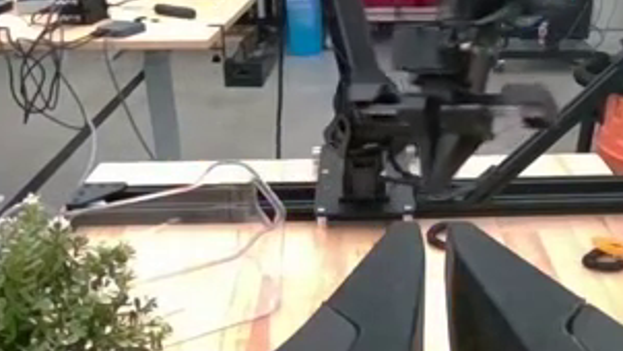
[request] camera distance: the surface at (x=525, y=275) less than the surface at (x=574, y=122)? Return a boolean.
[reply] true
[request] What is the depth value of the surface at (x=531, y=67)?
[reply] 156.9 inches
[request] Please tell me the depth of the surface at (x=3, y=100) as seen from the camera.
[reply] 151.7 inches
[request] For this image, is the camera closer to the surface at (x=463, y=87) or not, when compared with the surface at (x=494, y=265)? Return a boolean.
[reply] false
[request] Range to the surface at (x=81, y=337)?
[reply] 17.0 inches
